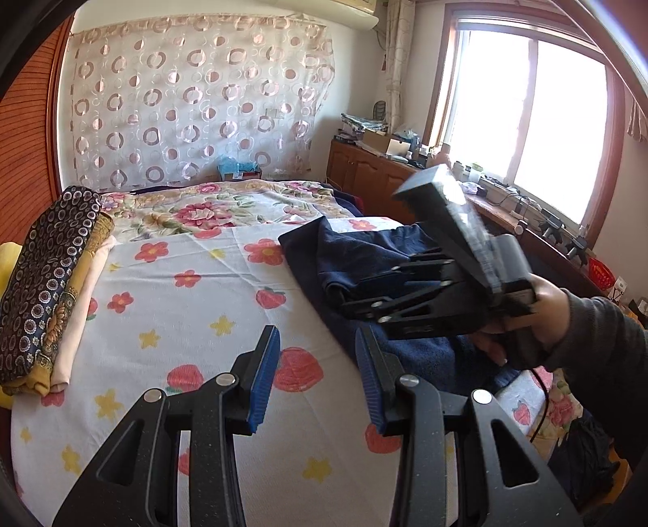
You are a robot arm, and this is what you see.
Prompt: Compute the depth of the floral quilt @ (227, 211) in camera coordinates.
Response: It's roughly 1041 millimeters from the lens.

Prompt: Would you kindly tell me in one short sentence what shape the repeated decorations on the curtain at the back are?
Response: They are round rings.

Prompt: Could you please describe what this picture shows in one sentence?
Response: A black gripper with blue pads is held over a bed with a white sheet printed with strawberries, flowers and stars, where a hand on the right holds another black device over a dark blue cloth in a room with a bright window.

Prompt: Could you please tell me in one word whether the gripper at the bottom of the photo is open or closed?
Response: Open

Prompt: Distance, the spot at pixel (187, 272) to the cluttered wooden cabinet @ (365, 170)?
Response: My estimate is 1803 millimeters.

